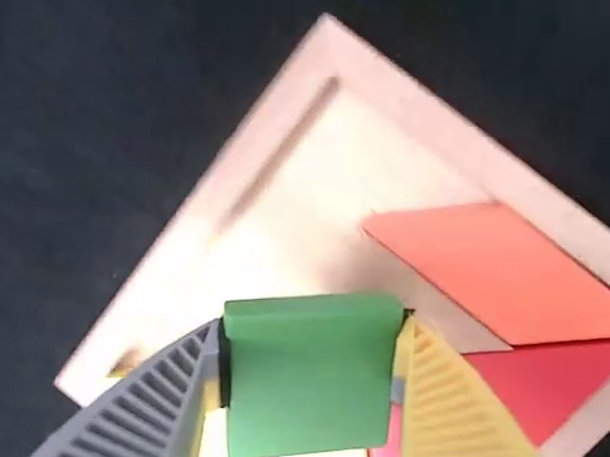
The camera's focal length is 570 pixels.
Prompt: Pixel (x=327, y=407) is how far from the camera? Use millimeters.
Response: 128 mm

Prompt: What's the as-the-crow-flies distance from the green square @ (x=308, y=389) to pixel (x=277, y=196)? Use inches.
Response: 2 in

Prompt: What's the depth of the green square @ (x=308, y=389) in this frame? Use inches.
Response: 5 in

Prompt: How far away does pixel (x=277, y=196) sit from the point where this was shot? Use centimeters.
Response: 14 cm

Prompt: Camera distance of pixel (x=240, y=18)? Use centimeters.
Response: 14 cm

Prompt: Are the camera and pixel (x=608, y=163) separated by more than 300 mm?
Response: no

